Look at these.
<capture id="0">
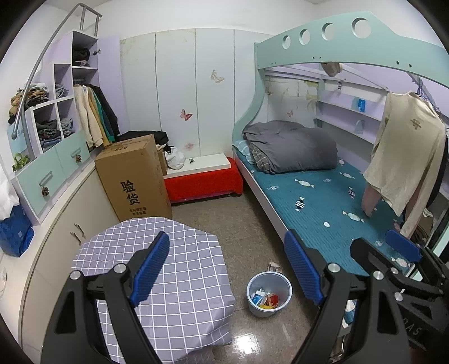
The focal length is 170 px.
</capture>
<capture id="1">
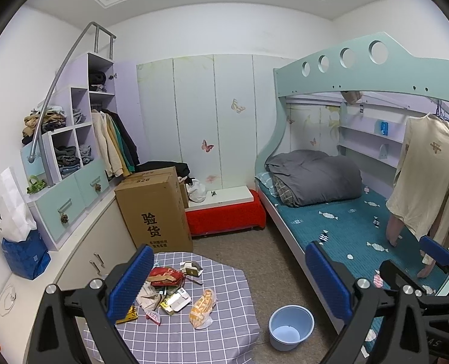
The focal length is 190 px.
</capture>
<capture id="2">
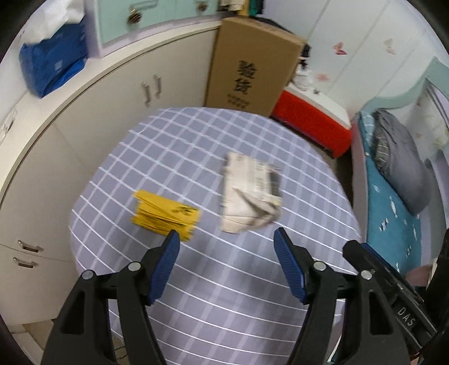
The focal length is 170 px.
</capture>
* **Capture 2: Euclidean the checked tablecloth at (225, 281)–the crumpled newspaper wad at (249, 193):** 0.145 m
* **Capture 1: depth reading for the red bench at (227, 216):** 1.743 m
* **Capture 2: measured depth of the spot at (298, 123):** 1.285 m
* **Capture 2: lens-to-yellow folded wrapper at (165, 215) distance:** 0.209 m
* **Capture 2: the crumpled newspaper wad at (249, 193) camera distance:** 0.283 m
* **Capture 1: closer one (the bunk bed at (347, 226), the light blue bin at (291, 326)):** The light blue bin
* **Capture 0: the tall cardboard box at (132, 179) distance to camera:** 1.115 m
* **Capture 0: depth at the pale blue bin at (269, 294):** 0.914 m
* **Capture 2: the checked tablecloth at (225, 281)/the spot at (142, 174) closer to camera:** The checked tablecloth at (225, 281)
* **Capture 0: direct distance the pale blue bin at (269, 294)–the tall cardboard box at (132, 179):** 1.216 m
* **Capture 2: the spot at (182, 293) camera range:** 0.210 m
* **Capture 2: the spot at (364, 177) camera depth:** 0.887 m
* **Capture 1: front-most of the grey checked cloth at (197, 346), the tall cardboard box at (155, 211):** The grey checked cloth
